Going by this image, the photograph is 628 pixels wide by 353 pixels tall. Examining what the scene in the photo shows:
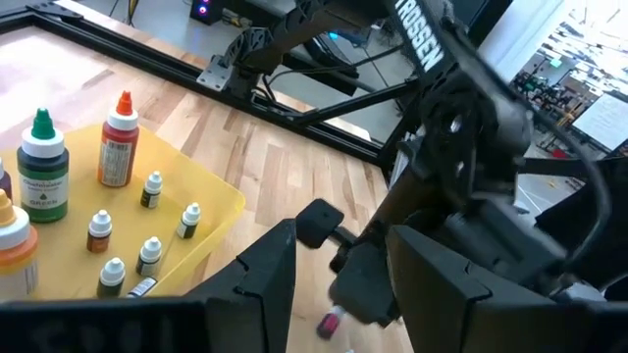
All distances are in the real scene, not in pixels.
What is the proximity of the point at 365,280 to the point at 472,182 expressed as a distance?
4.55 inches

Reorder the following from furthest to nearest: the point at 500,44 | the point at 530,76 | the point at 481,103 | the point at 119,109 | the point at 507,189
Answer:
the point at 530,76 > the point at 500,44 > the point at 119,109 > the point at 507,189 > the point at 481,103

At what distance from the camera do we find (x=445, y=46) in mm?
259

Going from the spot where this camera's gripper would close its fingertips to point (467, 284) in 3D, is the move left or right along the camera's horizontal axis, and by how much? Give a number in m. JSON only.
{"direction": "right", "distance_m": 0.021}

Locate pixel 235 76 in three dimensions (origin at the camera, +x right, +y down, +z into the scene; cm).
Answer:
(-16.2, -20.4, 63.0)

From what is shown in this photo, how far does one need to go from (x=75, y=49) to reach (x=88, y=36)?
0.131 ft

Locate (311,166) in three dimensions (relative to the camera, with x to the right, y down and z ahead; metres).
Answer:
(-0.010, -0.026, 0.618)

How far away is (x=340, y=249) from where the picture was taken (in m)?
0.33

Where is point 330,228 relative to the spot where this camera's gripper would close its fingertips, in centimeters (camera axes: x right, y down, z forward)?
(0.4, 3.2, 22.2)

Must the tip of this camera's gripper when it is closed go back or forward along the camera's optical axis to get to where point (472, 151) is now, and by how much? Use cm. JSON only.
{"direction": "forward", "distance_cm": 11.2}

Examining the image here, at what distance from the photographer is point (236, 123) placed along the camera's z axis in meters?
0.61

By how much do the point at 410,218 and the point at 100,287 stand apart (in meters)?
0.27

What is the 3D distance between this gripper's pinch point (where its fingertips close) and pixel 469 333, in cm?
5.4

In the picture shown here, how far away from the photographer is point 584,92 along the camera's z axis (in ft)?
15.12

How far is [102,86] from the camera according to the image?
20.07 inches

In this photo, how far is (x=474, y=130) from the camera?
0.22 m

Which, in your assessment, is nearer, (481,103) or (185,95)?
(481,103)

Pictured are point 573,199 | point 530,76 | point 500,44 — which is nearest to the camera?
point 573,199

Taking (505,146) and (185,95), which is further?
(185,95)

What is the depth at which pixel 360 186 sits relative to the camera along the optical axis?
64.4cm

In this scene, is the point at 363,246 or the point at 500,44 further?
the point at 500,44

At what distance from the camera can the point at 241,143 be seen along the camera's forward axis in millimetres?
569

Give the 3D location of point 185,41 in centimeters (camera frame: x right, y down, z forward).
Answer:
(-122.8, -129.5, 296.2)

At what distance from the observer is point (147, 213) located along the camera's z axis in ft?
1.21

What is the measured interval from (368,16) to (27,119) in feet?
1.46

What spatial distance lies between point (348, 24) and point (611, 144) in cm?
572.9

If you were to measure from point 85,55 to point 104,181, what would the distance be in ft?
1.09
